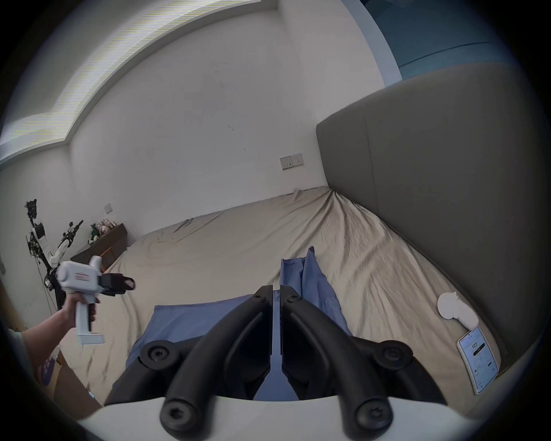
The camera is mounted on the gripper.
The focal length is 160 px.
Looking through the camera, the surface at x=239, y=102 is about 105 cm away.
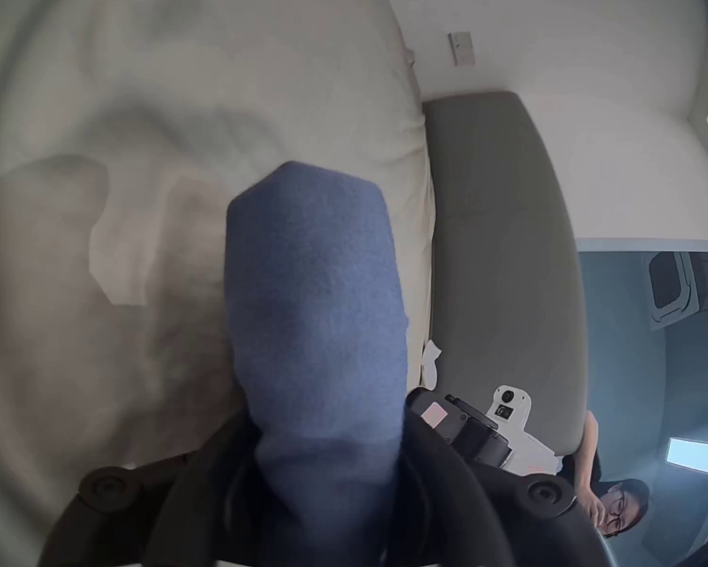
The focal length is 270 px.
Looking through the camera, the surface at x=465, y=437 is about 20 cm away.
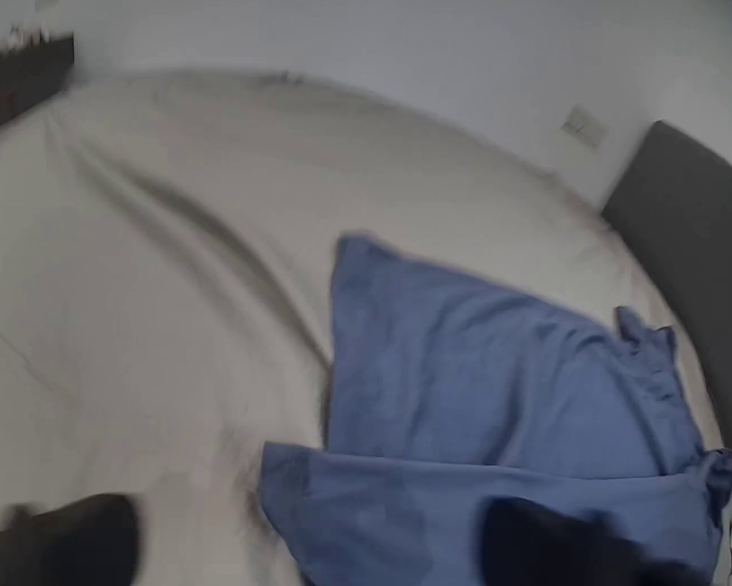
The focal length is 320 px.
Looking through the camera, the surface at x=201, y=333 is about 20 cm away.
